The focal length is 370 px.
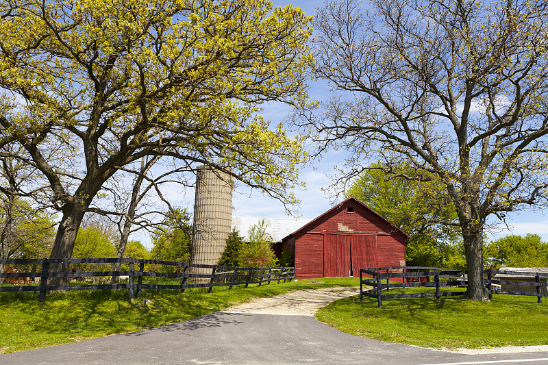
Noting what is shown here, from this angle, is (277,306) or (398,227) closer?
(277,306)

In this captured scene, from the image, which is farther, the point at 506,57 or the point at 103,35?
the point at 506,57

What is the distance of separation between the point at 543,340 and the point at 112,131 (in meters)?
17.4

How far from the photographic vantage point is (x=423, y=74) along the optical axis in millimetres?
17297

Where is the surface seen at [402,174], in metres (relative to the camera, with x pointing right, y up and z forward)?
(6.10, 0.39, 17.62)

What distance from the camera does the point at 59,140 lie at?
17.1 metres

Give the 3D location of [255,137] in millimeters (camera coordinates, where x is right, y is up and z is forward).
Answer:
(-640, 1594, 13078)

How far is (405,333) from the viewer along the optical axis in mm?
11359

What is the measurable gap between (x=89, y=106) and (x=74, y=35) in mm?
2632

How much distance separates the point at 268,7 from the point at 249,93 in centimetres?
310

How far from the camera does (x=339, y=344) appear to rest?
9469mm

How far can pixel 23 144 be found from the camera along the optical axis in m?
13.9

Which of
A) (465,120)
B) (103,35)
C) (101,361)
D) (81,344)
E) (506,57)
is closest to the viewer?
(101,361)

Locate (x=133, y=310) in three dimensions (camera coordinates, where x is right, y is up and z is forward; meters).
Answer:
(-4.76, -4.33, 12.54)

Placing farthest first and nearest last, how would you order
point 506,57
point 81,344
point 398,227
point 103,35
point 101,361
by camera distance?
point 398,227 > point 506,57 > point 103,35 > point 81,344 > point 101,361

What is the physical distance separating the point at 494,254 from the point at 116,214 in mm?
69831

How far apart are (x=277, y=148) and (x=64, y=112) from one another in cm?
821

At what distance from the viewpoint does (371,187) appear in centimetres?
4819

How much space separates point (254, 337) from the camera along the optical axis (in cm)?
1001

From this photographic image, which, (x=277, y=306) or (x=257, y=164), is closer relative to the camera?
(x=257, y=164)

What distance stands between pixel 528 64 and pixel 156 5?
1371 cm

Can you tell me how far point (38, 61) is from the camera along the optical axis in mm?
14695

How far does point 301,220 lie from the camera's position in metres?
42.0
